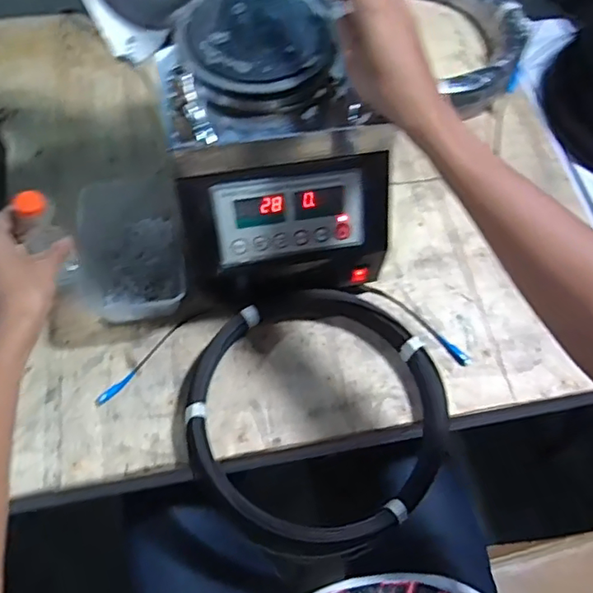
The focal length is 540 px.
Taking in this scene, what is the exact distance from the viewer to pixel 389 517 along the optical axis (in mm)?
546

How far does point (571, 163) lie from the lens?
0.825m

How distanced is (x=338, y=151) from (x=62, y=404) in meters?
0.489

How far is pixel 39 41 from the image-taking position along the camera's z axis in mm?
854

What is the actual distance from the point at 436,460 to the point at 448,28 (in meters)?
0.734

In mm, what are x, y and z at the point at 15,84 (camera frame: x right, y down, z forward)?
(-442, -334, 854)

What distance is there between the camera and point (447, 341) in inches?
26.28

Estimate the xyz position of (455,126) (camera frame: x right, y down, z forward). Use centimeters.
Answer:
(12.4, -13.3, 42.4)

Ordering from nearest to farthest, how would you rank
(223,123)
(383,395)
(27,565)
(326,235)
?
(223,123) → (326,235) → (383,395) → (27,565)

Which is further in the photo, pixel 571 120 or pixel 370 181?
pixel 571 120

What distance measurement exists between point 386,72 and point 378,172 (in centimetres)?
13.7

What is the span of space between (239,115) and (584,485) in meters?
1.046

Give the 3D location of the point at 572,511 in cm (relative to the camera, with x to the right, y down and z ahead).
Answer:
(57.0, 44.4, 111.9)

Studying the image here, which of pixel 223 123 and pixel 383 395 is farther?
pixel 383 395

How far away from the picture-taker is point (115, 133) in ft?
2.597

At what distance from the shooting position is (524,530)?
116.0 centimetres

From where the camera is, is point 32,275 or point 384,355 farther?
point 384,355

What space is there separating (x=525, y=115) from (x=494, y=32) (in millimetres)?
153

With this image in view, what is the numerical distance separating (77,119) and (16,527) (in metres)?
0.826

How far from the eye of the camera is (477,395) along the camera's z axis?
0.640m

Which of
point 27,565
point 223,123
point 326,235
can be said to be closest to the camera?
point 223,123

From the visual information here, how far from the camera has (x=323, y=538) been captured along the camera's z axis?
1.787 feet

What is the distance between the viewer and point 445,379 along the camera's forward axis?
648mm
